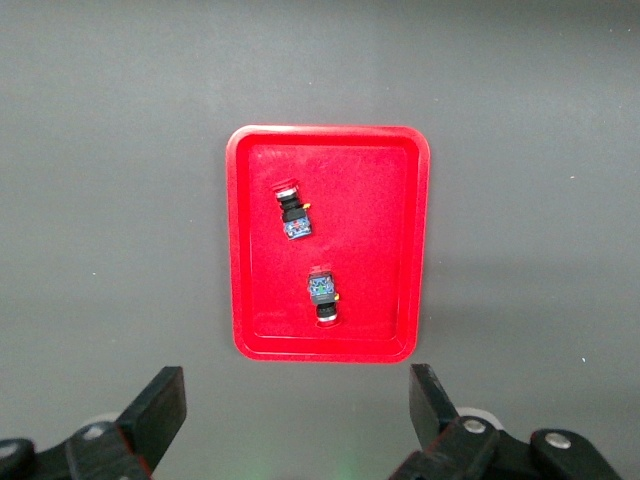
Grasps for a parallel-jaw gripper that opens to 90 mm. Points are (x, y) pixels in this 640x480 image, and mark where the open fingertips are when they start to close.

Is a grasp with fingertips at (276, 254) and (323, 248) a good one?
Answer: No

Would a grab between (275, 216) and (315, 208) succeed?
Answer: Yes

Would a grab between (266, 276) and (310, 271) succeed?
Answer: No

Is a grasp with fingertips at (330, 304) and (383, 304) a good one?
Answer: No

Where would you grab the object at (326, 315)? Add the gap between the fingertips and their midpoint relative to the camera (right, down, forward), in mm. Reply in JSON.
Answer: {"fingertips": [[306, 304], [346, 296]], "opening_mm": 59, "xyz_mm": [5, 82, 565]}

